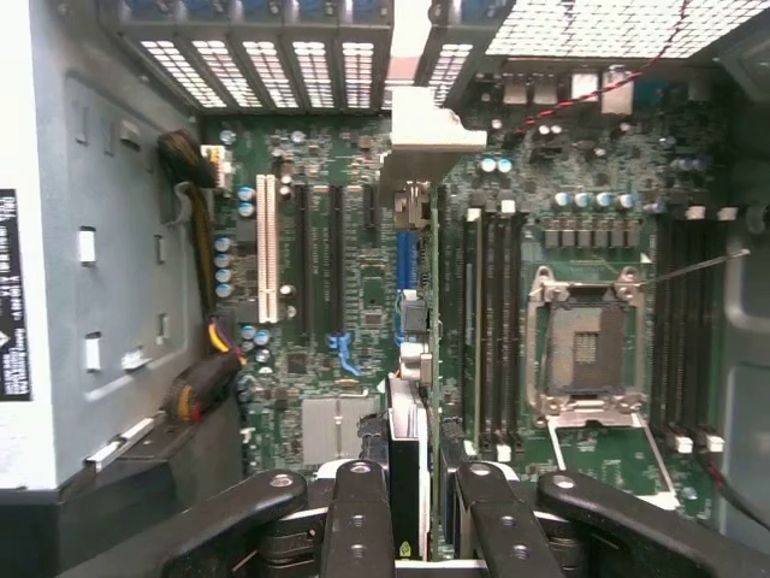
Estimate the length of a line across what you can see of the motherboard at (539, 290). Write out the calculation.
Physical size ≈ 31.8 cm
Opposite edges: (217, 267), (718, 304)
Size in pixels = √((718 - 217)² + (304 - 267)²) = 502 px
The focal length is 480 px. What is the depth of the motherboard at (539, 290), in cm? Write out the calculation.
Depth = focal length · physical size / size in pixels = 480 · 31.8 / 502 = 30.4 cm
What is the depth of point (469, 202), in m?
0.290
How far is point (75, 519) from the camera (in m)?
0.149
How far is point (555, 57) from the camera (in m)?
0.254
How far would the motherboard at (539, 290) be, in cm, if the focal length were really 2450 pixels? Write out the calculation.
Depth = focal length · physical size / size in pixels = 2450 · 31.8 / 502 = 155.2 cm
